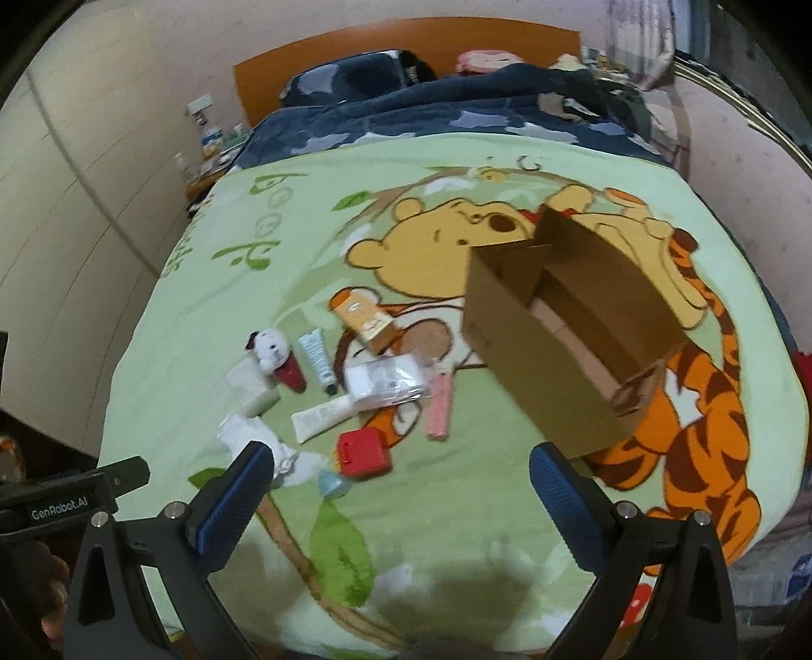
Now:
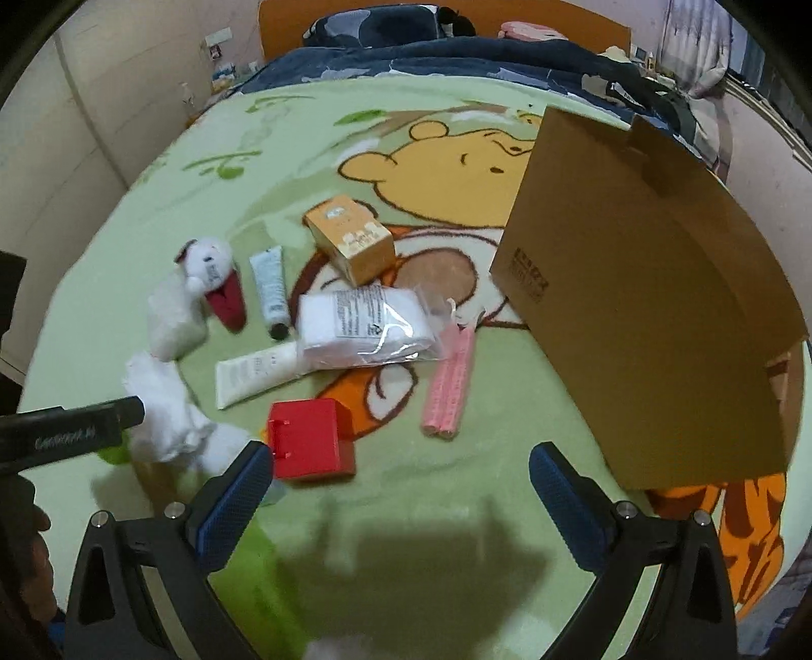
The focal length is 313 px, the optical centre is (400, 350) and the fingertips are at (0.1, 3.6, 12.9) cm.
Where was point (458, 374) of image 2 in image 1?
[444, 402]
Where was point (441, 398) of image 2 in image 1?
[435, 417]
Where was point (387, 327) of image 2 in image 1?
[399, 382]
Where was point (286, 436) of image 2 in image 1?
[351, 451]
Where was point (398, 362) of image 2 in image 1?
[408, 401]
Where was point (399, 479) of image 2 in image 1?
[417, 467]
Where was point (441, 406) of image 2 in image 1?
[435, 422]
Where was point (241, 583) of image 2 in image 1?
[326, 546]
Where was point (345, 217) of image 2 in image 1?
[361, 311]
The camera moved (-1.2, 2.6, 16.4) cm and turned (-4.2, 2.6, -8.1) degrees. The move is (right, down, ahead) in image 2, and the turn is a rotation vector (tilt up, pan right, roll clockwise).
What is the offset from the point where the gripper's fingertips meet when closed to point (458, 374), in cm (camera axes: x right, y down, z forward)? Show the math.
Same point in image 1: (444, 402)
Lens distortion: small
Without the rotation = (444, 402) rotated by (4.2, -2.6, 8.1) degrees = (423, 383)
Shift in x = 423 - 458 = -35 px
Pixels from centre = 423 - 400 = 23 px
Depth = (focal length * move right - pixels from centre * move ahead) / shift = (313 * (-1.2) - 23 * 16.4) / (-35) = (-375.6 - 377.2) / (-35) = -752.8 / (-35) = 21.5 cm
Right of the camera = (x - centre x) * depth / focal length = (458 - 400) * 21.5 / 313 = 4.0 cm
Down from the camera = (y - centre y) * depth / focal length = (374 - 350) * 21.5 / 313 = 1.6 cm
From the fingertips = (right, down, depth) - fingertips = (4.0, 1.6, 21.5) - (0.1, 3.6, 12.9) = (3.9, -2.0, 8.6) cm
Would closing now pinch that exact spot? no
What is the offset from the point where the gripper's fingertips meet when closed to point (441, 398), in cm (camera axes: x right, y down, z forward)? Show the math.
Same point in image 1: (435, 417)
Lens distortion: too large to triangulate
Estimated depth ~ 21.6 cm
Right of the camera = (x - centre x) * depth / focal length = (441 - 400) * 21.6 / 313 = 2.8 cm
Down from the camera = (y - centre y) * depth / focal length = (398 - 350) * 21.6 / 313 = 3.3 cm
From the fingertips = (right, down, depth) - fingertips = (2.8, 3.3, 21.6) - (0.1, 3.6, 12.9) = (2.7, -0.3, 8.7) cm
Would closing now pinch that exact spot? no
